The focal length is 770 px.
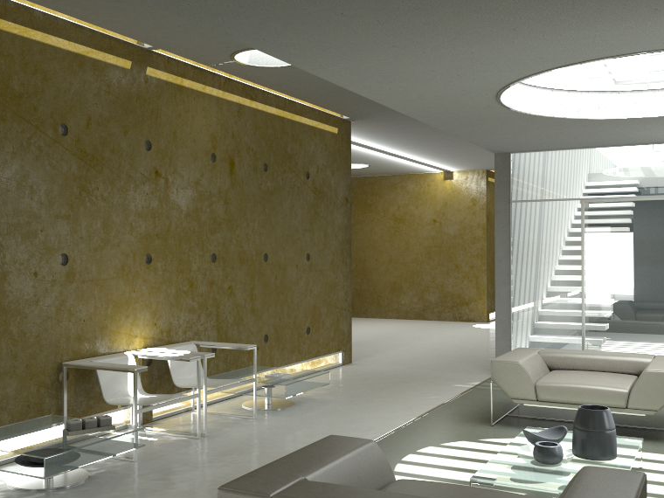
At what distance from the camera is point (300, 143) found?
930 cm

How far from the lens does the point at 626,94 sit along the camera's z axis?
7021 millimetres

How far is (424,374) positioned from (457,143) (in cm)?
472

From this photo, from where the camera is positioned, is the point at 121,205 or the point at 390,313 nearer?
the point at 121,205

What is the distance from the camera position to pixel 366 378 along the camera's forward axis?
364 inches

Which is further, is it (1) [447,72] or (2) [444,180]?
(2) [444,180]

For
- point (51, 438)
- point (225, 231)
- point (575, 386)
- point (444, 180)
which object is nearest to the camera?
point (51, 438)

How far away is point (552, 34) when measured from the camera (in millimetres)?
4357

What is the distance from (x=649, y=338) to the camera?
8.69 m

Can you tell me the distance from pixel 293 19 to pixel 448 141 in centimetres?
882

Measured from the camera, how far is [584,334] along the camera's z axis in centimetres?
899

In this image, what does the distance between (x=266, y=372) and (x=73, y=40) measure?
143 inches

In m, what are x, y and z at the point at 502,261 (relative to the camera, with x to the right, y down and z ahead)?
(2.06, 0.15, 9.45)

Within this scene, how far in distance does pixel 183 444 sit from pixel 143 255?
1.70 meters

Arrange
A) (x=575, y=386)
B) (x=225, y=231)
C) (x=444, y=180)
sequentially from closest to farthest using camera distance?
(x=575, y=386) < (x=225, y=231) < (x=444, y=180)

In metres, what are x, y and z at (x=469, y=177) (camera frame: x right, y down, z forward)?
(2.98, -1.55, 16.97)

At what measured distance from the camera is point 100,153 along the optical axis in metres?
6.24

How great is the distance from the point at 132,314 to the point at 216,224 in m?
1.49

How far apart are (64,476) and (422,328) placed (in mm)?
11111

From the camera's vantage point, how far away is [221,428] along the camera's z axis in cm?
658

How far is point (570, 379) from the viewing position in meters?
6.58

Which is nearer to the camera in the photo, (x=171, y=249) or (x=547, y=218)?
(x=171, y=249)

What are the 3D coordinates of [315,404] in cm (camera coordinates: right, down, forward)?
(-16, 154, 768)
